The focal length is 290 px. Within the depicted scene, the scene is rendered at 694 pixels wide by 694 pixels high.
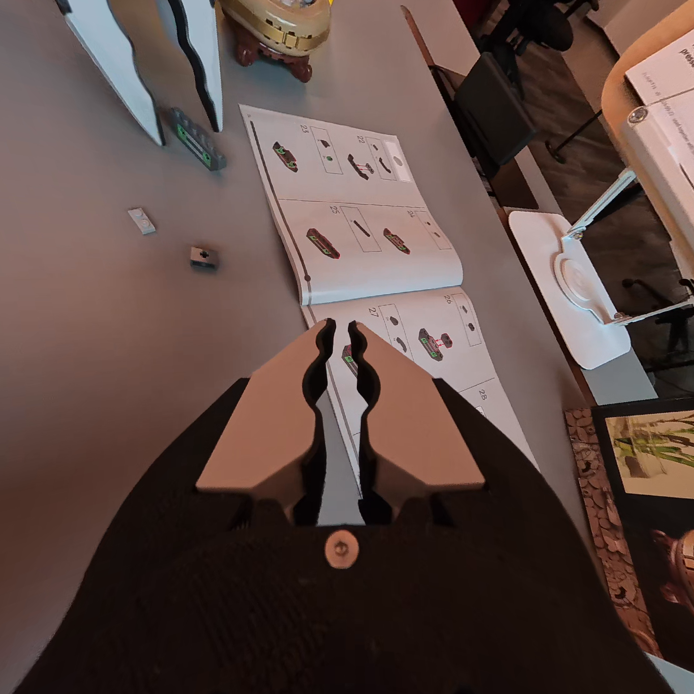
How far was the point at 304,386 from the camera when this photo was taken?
0.09 m

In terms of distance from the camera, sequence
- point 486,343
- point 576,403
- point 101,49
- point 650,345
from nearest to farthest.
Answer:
point 101,49 → point 486,343 → point 576,403 → point 650,345

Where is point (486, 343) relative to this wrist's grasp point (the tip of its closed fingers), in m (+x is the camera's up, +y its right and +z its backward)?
(-0.010, 0.142, -0.139)

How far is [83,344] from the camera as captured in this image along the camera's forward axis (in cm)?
15.5

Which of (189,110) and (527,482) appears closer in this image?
(527,482)

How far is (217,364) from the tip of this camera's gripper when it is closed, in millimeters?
86

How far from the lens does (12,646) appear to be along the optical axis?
0.12 m

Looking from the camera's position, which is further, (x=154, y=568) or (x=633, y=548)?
(x=633, y=548)

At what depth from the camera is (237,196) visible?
224 millimetres

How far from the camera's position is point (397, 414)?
0.269ft

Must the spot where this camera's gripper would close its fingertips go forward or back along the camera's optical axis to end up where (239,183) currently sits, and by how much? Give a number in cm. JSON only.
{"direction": "forward", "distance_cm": 7.5}

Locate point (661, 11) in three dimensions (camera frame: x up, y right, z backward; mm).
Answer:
(4610, 4322, -3999)

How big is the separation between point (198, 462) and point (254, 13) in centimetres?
33.7

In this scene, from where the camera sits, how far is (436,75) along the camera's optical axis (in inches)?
17.45

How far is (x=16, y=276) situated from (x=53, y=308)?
0.02 m

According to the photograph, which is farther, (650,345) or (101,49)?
(650,345)

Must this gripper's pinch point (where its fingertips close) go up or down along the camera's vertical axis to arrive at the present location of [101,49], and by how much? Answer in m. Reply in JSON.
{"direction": "up", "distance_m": 0.153}

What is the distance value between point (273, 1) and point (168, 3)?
9.3cm

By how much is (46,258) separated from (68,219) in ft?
0.09

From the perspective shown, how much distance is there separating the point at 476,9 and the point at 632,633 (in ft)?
12.42

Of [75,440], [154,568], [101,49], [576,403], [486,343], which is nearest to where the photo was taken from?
[154,568]

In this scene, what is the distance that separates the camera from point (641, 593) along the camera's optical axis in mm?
235

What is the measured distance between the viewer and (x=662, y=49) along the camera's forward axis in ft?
0.84

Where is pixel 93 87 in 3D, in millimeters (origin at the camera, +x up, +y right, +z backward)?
(180, -176, -202)

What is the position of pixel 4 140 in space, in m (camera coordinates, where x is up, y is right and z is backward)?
(0.120, -0.199, -0.169)

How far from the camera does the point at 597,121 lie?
341.9 centimetres

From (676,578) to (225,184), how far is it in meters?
0.45
